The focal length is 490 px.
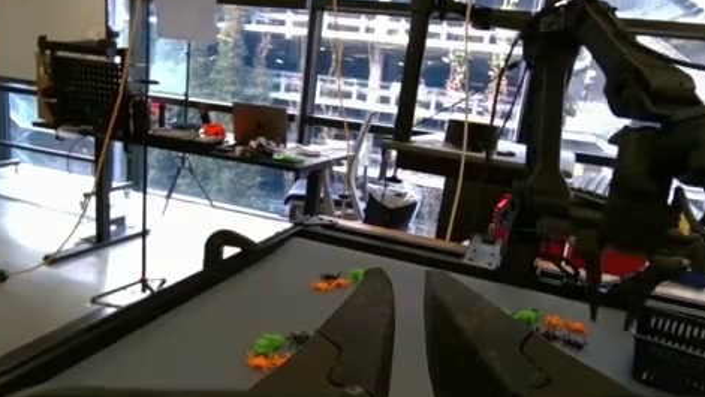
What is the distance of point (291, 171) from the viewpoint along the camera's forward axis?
203.1cm

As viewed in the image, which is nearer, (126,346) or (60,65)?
(126,346)

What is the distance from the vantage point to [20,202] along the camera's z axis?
3317 millimetres

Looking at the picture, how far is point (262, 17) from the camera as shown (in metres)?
3.383

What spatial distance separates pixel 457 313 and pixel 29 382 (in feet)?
1.360

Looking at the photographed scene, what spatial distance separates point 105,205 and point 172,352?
8.334ft

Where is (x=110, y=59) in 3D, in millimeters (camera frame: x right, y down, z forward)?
(-1047, -600, 2088)

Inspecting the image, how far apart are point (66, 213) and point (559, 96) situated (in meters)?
3.352

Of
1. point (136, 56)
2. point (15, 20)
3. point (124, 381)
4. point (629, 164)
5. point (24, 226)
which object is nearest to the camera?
point (124, 381)

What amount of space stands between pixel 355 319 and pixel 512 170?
1071mm

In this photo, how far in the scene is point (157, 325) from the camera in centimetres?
48.6

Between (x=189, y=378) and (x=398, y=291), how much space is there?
1.031 feet

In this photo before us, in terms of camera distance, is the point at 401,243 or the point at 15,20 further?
the point at 15,20

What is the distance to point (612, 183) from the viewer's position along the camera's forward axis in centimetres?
52.6

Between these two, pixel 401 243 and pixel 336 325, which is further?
pixel 401 243

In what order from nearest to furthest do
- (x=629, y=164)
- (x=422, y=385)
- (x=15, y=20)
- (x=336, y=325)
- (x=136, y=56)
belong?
(x=336, y=325), (x=422, y=385), (x=629, y=164), (x=136, y=56), (x=15, y=20)

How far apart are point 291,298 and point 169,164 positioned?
10.796ft

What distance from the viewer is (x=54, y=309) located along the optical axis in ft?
6.645

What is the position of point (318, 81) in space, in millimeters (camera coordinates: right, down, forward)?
(-243, -819, 3430)

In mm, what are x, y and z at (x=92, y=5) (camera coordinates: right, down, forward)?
(-1748, -1295, 3244)

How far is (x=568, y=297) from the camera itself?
701 millimetres

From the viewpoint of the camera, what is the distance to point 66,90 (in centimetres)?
220.3

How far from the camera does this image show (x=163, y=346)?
1.477ft
